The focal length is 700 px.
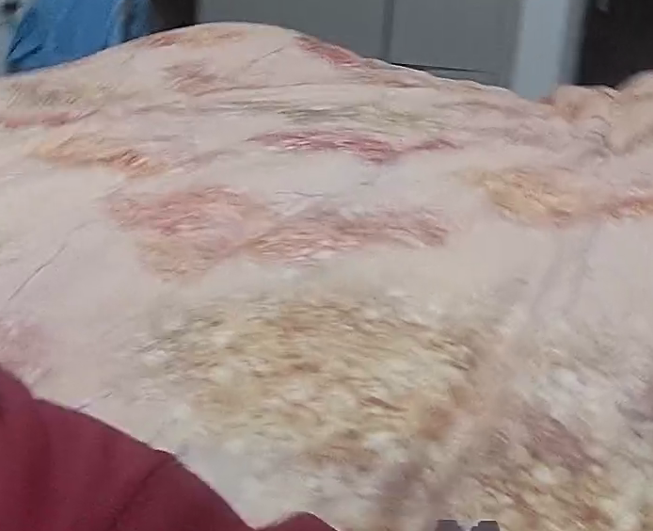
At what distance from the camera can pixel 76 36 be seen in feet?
7.90

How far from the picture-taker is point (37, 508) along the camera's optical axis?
0.678 ft

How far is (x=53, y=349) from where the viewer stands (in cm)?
34.5

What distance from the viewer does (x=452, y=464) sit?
248 mm

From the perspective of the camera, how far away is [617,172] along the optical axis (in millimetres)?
637

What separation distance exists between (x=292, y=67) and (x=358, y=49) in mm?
1364

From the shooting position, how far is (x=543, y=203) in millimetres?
539

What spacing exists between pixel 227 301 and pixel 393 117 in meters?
0.64

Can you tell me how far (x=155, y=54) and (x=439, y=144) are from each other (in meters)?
0.83

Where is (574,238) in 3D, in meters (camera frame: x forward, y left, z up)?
(0.457, -0.166, 0.021)

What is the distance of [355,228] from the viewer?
47.8 centimetres

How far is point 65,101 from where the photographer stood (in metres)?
1.12

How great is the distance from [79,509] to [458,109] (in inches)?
36.32

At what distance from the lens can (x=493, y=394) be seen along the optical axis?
0.944 ft

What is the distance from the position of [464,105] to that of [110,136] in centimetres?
54.3

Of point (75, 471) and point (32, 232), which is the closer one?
point (75, 471)

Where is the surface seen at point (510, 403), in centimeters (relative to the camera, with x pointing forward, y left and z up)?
(28.1, -7.6, -5.7)

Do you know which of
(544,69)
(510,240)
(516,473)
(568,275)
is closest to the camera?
(516,473)

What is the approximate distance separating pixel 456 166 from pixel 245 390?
1.387ft

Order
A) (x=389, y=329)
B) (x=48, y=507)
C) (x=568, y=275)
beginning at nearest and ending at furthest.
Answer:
(x=48, y=507) → (x=389, y=329) → (x=568, y=275)

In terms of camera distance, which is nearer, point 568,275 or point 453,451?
point 453,451

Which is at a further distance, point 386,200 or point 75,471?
point 386,200

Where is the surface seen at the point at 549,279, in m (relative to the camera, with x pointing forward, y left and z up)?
(0.396, -0.129, -0.007)
